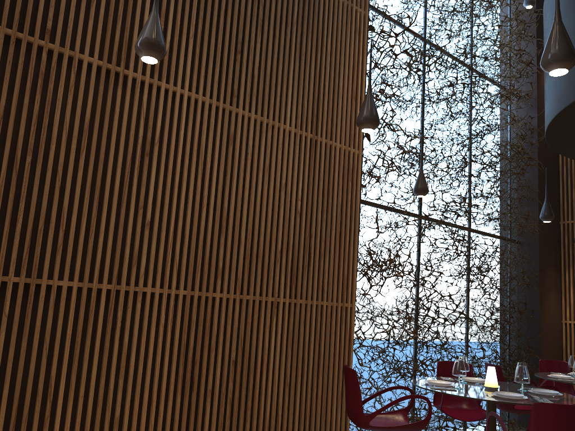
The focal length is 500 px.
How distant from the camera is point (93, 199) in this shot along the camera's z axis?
13.9ft

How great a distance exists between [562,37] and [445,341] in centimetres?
522

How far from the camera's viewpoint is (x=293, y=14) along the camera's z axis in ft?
19.1

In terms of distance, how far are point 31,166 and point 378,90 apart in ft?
16.5

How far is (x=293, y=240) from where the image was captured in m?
5.58

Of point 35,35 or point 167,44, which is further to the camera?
point 167,44

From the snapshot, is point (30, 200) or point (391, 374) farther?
point (391, 374)

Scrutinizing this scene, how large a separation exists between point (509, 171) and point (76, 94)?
7.92 m

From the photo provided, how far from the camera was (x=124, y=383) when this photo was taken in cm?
428

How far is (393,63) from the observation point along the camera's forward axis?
7.00m

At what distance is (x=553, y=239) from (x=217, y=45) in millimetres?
7627

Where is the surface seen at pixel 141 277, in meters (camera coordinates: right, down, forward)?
(-1.29, 0.43, 4.40)

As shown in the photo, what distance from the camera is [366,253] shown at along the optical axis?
254 inches

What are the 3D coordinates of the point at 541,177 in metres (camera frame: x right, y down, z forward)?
(4.84, -0.98, 9.48)

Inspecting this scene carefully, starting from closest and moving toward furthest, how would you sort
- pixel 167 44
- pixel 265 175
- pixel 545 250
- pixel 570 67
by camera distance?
1. pixel 570 67
2. pixel 167 44
3. pixel 265 175
4. pixel 545 250

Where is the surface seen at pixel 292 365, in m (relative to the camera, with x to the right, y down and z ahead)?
(0.06, 1.48, 5.38)

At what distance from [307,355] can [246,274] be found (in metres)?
1.25

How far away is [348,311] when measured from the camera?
5.95 m

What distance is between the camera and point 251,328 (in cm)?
513

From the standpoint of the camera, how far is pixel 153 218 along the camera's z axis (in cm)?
457

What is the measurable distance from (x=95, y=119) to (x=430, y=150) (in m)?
5.18

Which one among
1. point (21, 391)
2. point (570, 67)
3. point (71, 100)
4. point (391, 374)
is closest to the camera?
point (570, 67)

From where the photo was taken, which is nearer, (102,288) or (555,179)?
(102,288)
